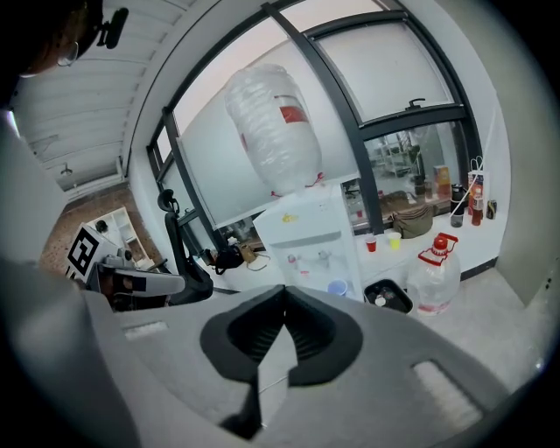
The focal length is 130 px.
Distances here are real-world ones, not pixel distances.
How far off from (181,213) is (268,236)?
2.06 m

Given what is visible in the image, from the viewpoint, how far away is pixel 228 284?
45.96 inches

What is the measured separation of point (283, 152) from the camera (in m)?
0.36

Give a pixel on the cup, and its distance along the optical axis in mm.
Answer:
[337, 288], 431 mm

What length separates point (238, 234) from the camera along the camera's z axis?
63.14 inches

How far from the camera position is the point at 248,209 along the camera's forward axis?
4.133 ft

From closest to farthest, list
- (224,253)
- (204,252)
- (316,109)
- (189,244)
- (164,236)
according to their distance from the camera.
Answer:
(316,109), (224,253), (204,252), (164,236), (189,244)

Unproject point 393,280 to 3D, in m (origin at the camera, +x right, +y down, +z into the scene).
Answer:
(0.656, 0.344, 0.607)

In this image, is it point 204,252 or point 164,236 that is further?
point 164,236

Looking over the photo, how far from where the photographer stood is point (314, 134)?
38.9 cm

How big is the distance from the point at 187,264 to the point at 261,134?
990 millimetres

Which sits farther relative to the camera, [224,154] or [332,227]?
[224,154]

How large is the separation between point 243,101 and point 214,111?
42.30 inches

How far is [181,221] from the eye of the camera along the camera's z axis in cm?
184.8

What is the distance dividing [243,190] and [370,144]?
3.516 feet

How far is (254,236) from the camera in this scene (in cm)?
151.2

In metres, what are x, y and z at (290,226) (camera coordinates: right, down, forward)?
(0.027, 0.012, 0.398)

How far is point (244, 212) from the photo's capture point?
4.236 feet
